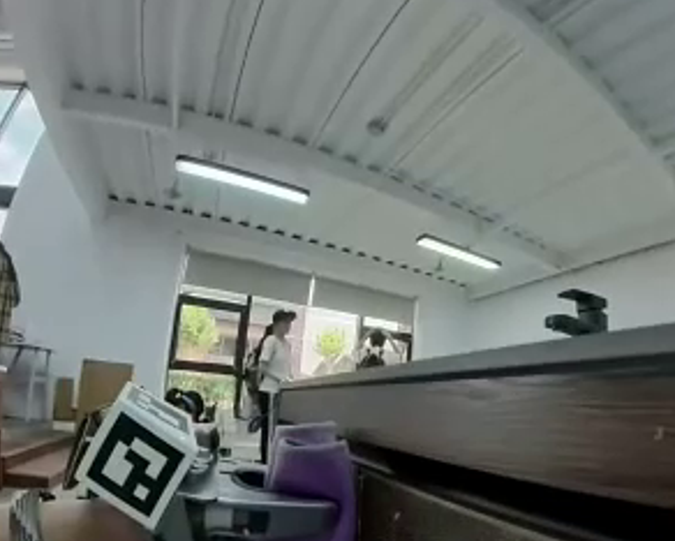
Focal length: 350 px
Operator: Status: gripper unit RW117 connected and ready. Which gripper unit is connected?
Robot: RW117
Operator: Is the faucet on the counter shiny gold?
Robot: No, the faucet is black.
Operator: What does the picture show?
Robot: A tilted, low view of a bright room with a white ribbed ceiling, a counter with a black faucet, a cube with a black-and-white marker, a purple item, and people near the windows.
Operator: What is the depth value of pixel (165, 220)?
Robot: The range from the camera to pixel (165, 220) is 4.63 meters.
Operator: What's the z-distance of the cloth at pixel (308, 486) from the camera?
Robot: The distance between the lens and the cloth at pixel (308, 486) is 0.24 meters.
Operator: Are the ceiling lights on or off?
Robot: They are on.
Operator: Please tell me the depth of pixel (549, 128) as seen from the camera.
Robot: In this image, the depth of pixel (549, 128) is roughly 2.45 meters.
